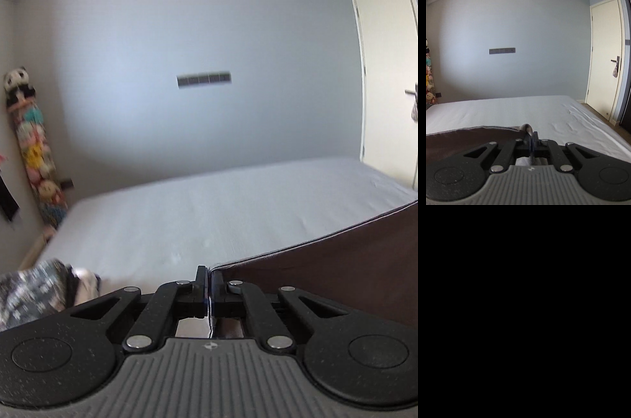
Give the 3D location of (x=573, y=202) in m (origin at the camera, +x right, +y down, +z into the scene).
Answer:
(0.017, 0.039, 0.031)

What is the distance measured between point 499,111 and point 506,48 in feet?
4.16

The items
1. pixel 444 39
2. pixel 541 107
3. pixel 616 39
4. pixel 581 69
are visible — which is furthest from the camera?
pixel 581 69

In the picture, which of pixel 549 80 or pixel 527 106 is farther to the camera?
pixel 549 80

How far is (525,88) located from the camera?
2.07 m

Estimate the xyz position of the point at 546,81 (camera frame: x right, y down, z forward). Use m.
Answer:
(0.331, -0.374, 2.097)

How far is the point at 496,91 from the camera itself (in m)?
2.02

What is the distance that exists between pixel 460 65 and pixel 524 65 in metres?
1.15

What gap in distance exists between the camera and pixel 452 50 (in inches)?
63.36

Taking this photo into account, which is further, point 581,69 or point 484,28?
point 581,69

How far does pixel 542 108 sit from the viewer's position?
105.3cm

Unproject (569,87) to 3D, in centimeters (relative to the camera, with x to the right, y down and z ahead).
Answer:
(80.5, -29.4, 221.4)

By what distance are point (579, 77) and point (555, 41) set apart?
0.85 m

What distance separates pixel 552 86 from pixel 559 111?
1.22 m

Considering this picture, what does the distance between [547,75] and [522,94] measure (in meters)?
0.57

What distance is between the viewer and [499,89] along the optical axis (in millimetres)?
2010

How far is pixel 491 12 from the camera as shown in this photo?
4.928 feet

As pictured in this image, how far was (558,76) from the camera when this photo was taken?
6.863 ft

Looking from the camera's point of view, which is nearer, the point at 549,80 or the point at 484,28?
the point at 484,28

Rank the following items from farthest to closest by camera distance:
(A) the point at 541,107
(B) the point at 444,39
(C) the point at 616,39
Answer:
(B) the point at 444,39
(C) the point at 616,39
(A) the point at 541,107

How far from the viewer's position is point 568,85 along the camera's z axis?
86.28 inches

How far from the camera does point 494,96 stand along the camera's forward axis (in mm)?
2038

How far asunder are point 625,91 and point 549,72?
1348 mm
